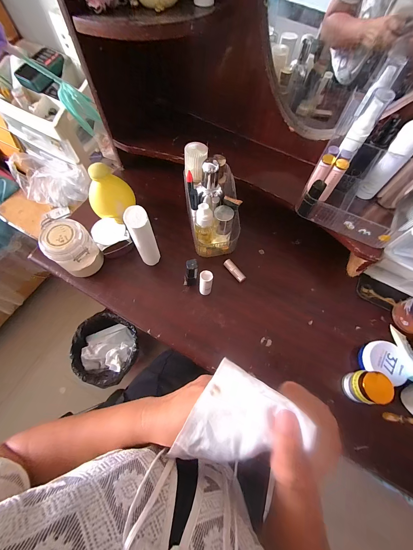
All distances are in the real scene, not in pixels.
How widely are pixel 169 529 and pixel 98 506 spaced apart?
0.204 feet

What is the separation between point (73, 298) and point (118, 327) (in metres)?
0.438

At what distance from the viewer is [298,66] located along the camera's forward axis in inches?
22.32

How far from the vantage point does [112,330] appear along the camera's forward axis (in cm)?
88.5

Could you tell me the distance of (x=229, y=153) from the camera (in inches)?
21.04

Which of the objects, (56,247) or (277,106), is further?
(277,106)

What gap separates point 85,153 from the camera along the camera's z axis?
66.5 centimetres

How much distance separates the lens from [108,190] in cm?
44.5

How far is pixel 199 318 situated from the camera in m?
0.436

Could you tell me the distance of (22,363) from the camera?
1055 mm

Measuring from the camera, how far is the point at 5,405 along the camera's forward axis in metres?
1.022

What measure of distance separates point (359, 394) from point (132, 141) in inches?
25.41

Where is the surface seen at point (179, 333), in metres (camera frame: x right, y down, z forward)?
(-0.050, 0.109, 0.424)

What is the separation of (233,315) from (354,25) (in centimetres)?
97.5

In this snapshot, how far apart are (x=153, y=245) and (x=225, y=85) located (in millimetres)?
351

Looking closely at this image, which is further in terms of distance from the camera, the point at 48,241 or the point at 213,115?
the point at 213,115

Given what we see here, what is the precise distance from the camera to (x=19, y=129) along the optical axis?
0.675 m

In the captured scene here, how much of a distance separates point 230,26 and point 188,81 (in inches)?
4.21

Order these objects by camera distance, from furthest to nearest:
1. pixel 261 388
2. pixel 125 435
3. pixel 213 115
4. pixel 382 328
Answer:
pixel 213 115 > pixel 382 328 > pixel 125 435 > pixel 261 388

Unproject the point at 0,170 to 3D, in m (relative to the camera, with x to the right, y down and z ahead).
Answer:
(-0.785, -0.399, 0.870)

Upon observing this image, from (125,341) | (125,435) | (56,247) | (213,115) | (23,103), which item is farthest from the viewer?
(125,341)

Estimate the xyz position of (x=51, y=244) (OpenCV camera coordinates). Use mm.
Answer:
(-256, -50, 378)

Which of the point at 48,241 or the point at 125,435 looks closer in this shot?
the point at 125,435
